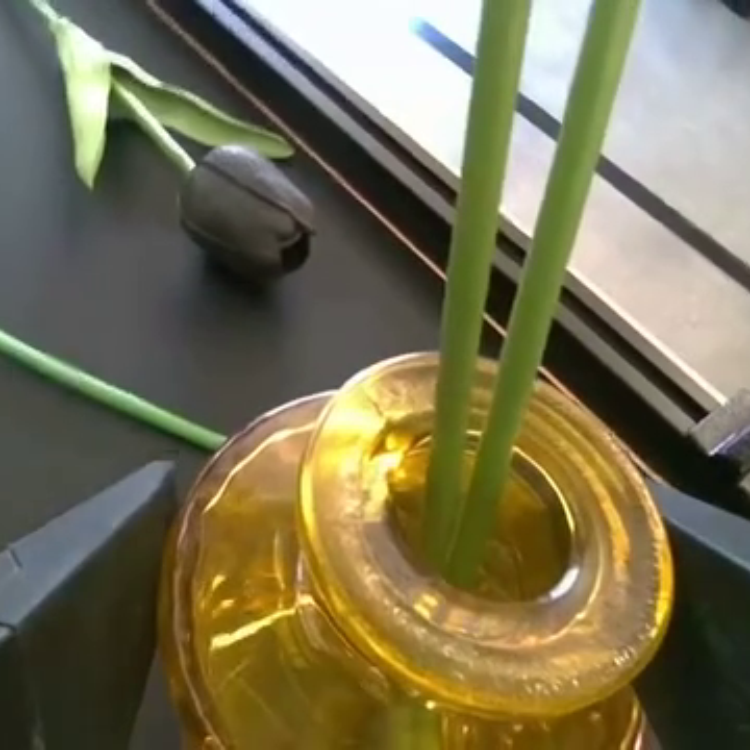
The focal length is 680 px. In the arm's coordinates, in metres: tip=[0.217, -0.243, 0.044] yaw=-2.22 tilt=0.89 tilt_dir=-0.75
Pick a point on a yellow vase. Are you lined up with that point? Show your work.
Yellow vase: pixel (430, 632)
Where the gripper would land if lowered straight down: (390, 488)
Gap right in the image ≈ -0.004 m
Gap up in the image ≈ -0.027 m
Image right, in the arm's axes = (cos(yaw), sin(yaw)) = (cos(-2.22), sin(-2.22)) = (-0.605, -0.797)
Image up, in the arm's axes = (-sin(yaw), cos(yaw)) = (0.797, -0.605)
Move = gap right · image right + gap up · image up = -0.004 · (-0.605, -0.797) + (-0.027) · (0.797, -0.605) = (-0.019, 0.020) m
Target = tip + move = (0.217, -0.243) + (-0.019, 0.020) = (0.198, -0.223) m
Length of the move = √((-0.019)² + 0.020²) = 0.028 m
Lined up (within 0.02 m)? 0.028 ≥ 0.02, so no
